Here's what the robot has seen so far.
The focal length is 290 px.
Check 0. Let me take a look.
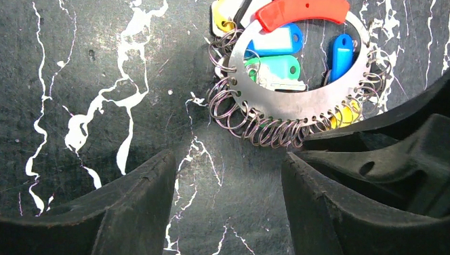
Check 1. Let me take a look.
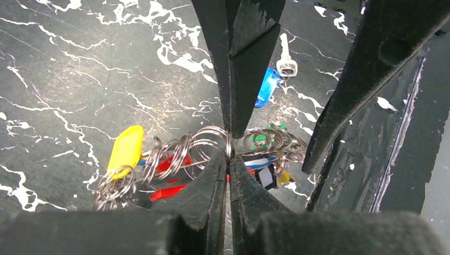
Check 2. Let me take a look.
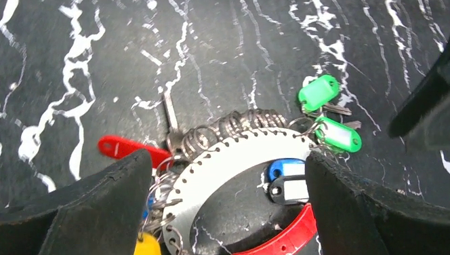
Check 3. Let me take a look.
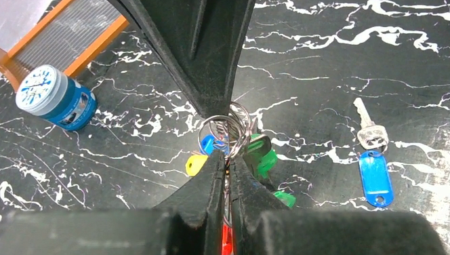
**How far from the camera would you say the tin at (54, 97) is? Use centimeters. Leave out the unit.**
35.6

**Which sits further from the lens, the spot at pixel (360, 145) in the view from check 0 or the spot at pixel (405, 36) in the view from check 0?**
spot at pixel (405, 36) in the view from check 0

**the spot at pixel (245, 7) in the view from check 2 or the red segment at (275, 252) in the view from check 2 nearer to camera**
red segment at (275, 252) in the view from check 2

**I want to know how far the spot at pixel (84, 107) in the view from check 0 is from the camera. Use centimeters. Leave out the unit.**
16.6

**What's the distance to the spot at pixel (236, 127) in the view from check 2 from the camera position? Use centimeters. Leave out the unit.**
21.8

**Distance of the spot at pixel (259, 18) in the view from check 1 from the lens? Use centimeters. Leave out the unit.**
12.5

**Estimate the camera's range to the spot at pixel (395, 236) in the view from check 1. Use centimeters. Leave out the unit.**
3.1

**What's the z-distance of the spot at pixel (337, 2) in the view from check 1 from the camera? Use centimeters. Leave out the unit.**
13.1

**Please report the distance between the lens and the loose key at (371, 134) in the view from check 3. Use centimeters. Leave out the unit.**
26.3

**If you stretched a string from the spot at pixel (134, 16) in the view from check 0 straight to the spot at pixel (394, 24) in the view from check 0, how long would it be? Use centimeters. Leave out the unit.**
22.7

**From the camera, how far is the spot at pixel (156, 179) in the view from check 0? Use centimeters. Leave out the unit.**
11.5

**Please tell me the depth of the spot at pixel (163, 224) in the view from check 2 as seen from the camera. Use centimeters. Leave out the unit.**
18.7

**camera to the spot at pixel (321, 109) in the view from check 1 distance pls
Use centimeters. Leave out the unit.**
32.9

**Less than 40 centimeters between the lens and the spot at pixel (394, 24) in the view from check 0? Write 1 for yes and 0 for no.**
1

